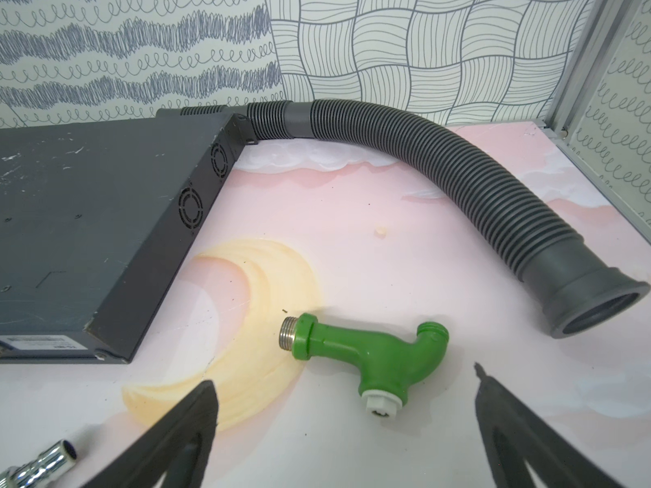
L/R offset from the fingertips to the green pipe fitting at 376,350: Right by 1.8 centimeters.
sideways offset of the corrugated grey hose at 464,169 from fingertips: Right by 10.4 centimeters.
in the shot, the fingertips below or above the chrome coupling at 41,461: Above.
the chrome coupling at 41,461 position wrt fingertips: Left by 16.1 centimeters / down by 7.5 centimeters / forward by 1.7 centimeters.
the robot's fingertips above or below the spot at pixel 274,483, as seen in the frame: Above.
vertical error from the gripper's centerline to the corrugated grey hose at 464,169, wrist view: Up by 3.2 centimeters.
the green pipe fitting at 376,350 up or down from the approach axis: Down.
